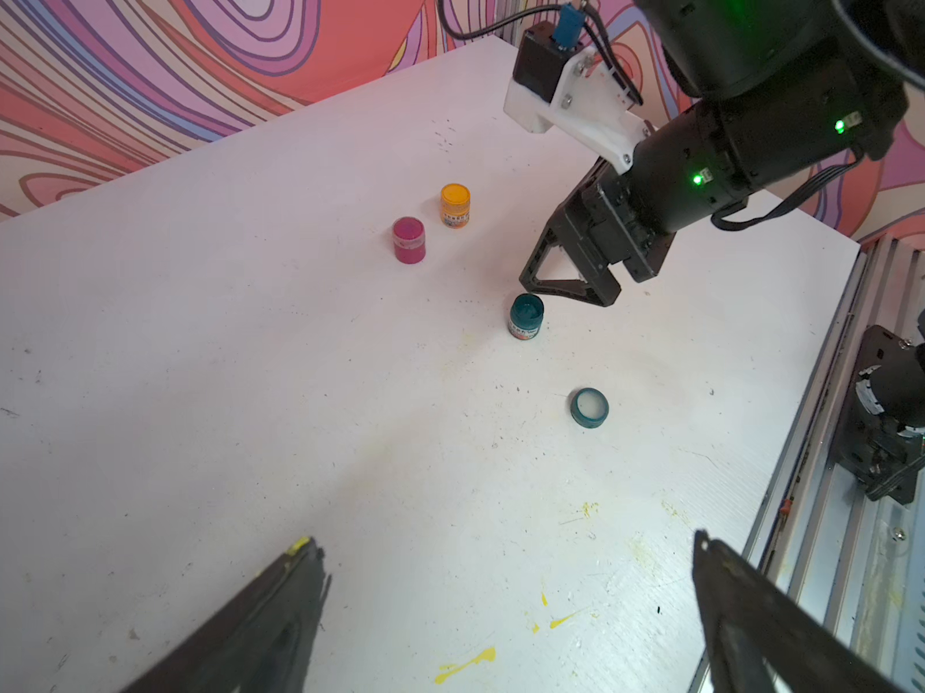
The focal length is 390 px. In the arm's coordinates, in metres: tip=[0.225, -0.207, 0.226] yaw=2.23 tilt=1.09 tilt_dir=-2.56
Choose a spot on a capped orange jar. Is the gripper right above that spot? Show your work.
Capped orange jar: at (455, 205)
Spot straight below the gripper: (462, 606)
Error right in the image ≈ -0.030 m
Error up in the image ≈ 0.351 m
Image right, in the arm's axes = (cos(yaw), sin(yaw)) = (cos(2.23), sin(2.23)) = (-0.612, 0.790)
Image up, in the arm's axes = (-sin(yaw), cos(yaw)) = (-0.790, -0.612)
Move = error right × image right + error up × image up = -0.030 × (-0.612, 0.790) + 0.351 × (-0.790, -0.612) = (-0.259, -0.239) m
Target = tip + move = (0.225, -0.207) + (-0.259, -0.239) = (-0.034, -0.446) m
Length of the move = √((-0.259)² + (-0.239)²) = 0.352 m
Lined up (within 0.02 m)? 0.352 ≥ 0.02, so no
